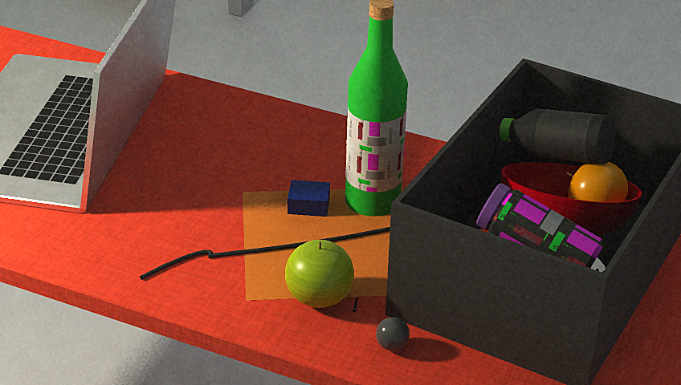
Of the laptop near (62, 113) and the ball near (393, 334), the more distant from the viewpoint is the laptop.
By my estimate, the bottle near (376, 119) is 1.73 metres from the camera.
Given point (650, 83) and point (431, 144), the farther one from the lens is point (650, 83).
In this image, the depth of point (69, 33) is roughly 3.59 metres.
The distance between the camera and point (401, 323) comes out to 1.59 metres.
